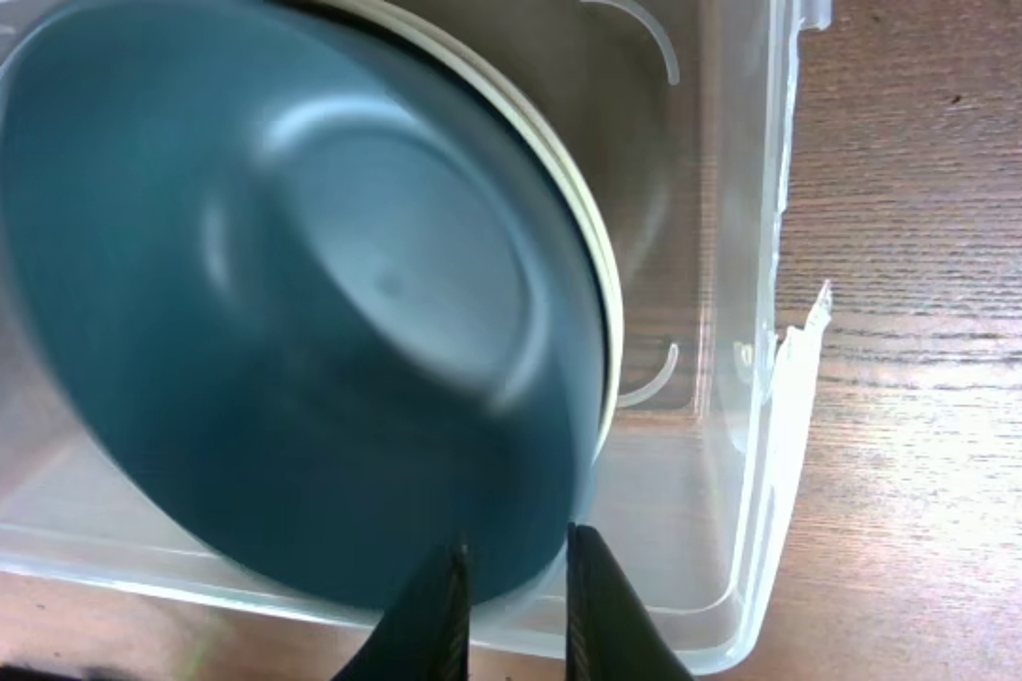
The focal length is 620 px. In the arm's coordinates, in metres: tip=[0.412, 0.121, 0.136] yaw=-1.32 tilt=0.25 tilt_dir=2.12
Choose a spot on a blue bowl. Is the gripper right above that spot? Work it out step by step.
Blue bowl: pixel (292, 248)
Going straight down, the gripper lands at: (601, 247)
Gap right in the image ~ -0.097 m
Gap up in the image ~ 0.005 m
Image right, in the arm's axes = (cos(yaw), sin(yaw)) = (cos(-1.32), sin(-1.32)) = (0.248, -0.969)
Image up, in the arm's axes = (-sin(yaw), cos(yaw)) = (0.969, 0.248)
Move = gap right * image right + gap up * image up = -0.097 * (0.248, -0.969) + 0.005 * (0.969, 0.248) = (-0.019, 0.095) m
Target = tip + move = (0.412, 0.121) + (-0.019, 0.095) = (0.393, 0.216) m
Distance to move = sqrt((-0.019)**2 + 0.095**2) = 0.097 m
Lined up (within 0.02 m)? 0.097 >= 0.02, so no
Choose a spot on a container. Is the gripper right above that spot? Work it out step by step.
Container: pixel (653, 78)
Going straight down, the gripper lands at: (601, 247)
Gap right in the image ~ 0.011 m
Gap up in the image ~ 0.056 m
Image right, in the arm's axes = (cos(yaw), sin(yaw)) = (cos(-1.32), sin(-1.32)) = (0.248, -0.969)
Image up, in the arm's axes = (-sin(yaw), cos(yaw)) = (0.969, 0.248)
Move = gap right * image right + gap up * image up = 0.011 * (0.248, -0.969) + 0.056 * (0.969, 0.248) = (0.057, 0.003) m
Target = tip + move = (0.412, 0.121) + (0.057, 0.003) = (0.469, 0.124) m
Distance to move = sqrt(0.057**2 + 0.003**2) = 0.057 m
Lined up (within 0.02 m)? 0.057 >= 0.02, so no
